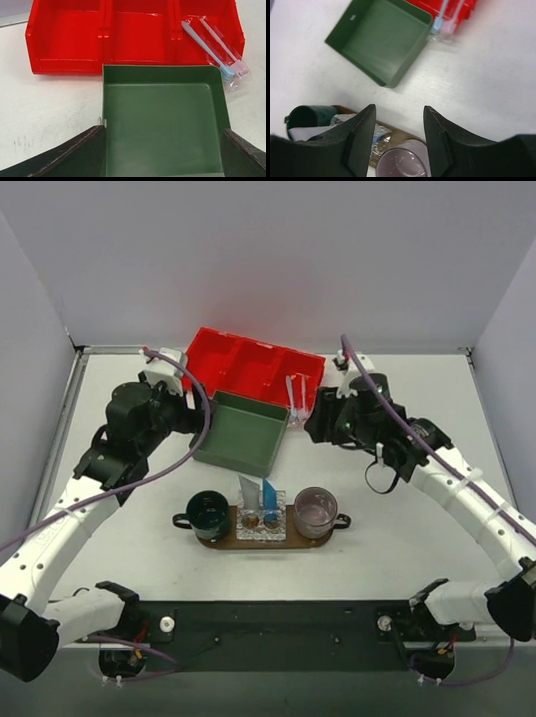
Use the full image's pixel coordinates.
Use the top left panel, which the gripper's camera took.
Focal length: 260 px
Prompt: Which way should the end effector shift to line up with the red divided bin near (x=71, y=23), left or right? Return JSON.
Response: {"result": "left"}

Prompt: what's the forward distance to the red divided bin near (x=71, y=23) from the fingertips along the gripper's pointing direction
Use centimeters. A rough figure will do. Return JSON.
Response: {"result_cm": 36}

